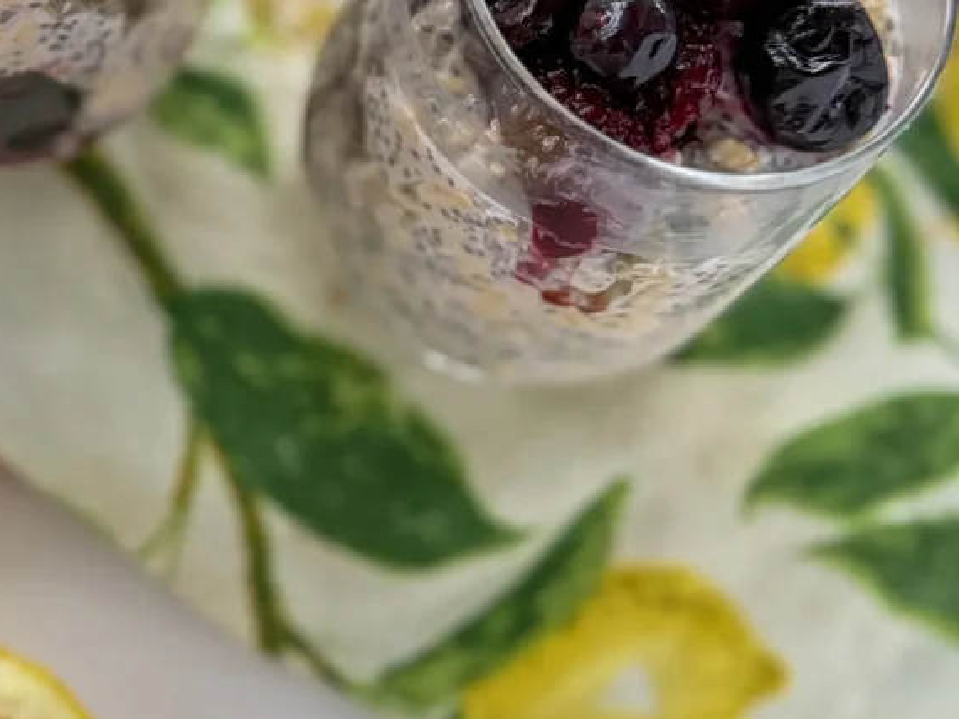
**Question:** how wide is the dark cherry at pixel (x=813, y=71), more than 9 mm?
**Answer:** Yes.

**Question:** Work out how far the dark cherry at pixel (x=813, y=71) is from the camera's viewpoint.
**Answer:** 0.361 m.

